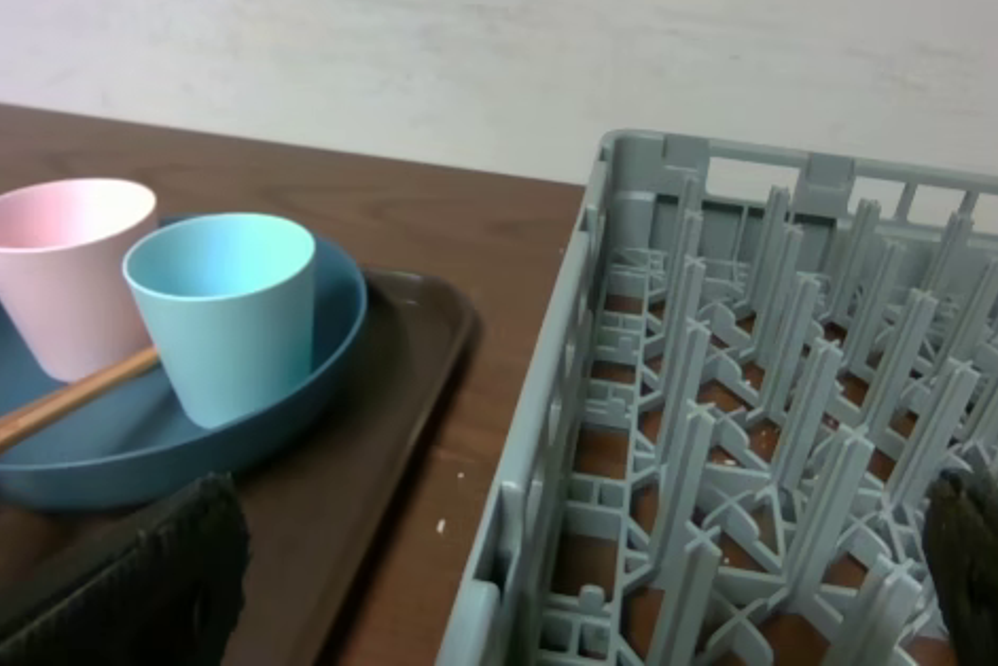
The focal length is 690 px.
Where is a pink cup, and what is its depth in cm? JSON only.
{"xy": [32, 259], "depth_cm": 28.6}
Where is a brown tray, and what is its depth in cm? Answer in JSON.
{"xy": [318, 493], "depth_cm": 30.2}
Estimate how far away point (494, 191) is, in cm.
59.8
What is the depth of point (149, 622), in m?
0.080
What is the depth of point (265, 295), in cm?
27.9
